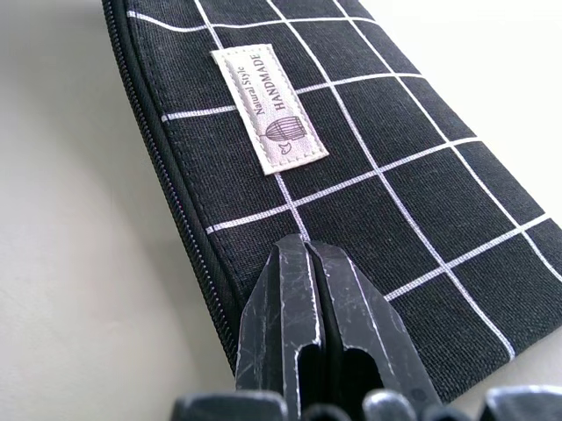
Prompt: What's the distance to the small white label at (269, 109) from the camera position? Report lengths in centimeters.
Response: 12.2 centimetres.

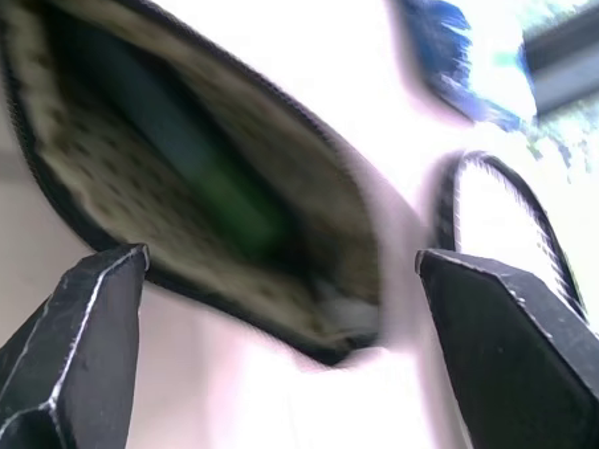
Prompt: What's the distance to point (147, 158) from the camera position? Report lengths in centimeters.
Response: 15.1 centimetres.

